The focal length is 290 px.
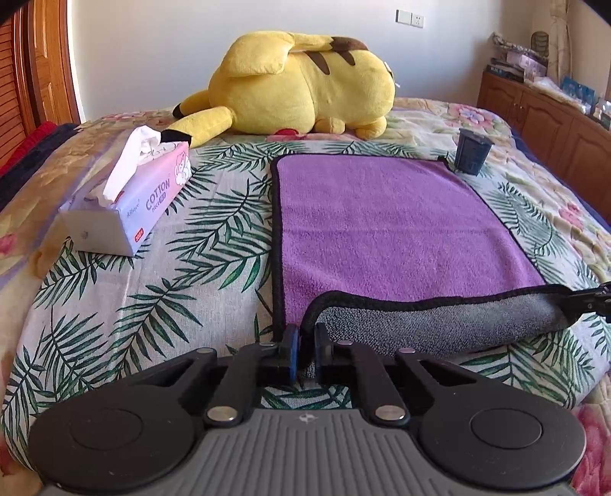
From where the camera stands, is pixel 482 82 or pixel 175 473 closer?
pixel 175 473

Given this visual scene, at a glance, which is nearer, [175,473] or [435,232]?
[175,473]

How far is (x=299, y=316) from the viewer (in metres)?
0.187

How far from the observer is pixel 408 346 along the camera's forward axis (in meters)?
0.155

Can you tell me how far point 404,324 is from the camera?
164mm

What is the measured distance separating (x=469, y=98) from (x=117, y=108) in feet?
7.004

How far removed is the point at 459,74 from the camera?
1261mm

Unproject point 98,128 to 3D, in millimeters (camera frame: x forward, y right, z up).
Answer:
(499, -518, 337)

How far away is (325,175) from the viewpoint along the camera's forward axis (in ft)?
1.101

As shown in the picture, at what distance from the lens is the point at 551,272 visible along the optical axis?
24.4cm

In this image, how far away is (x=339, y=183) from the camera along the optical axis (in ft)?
1.066

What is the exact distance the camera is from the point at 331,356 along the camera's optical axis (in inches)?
4.00

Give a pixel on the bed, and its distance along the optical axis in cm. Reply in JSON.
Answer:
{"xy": [153, 305], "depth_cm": 18.9}

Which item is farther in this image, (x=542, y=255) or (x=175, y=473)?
(x=542, y=255)

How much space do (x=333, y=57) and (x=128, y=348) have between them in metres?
0.572

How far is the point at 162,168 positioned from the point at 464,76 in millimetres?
1846

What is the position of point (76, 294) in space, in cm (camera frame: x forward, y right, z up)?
(18.8, -20.4, -2.6)

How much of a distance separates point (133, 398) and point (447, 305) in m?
0.193

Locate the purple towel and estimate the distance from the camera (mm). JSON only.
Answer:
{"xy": [382, 221], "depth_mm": 273}
